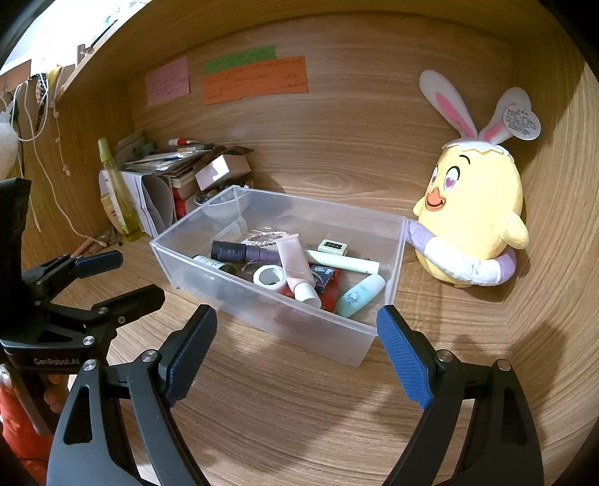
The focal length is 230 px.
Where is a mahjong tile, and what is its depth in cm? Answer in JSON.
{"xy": [332, 246], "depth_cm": 29.8}
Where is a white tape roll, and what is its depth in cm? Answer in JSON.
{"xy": [268, 277], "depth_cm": 25.6}
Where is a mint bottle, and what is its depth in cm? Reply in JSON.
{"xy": [359, 294], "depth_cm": 23.8}
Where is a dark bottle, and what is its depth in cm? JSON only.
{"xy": [230, 251], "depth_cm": 27.5}
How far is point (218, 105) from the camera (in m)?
0.353
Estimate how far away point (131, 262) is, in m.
0.336
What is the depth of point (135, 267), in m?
0.324
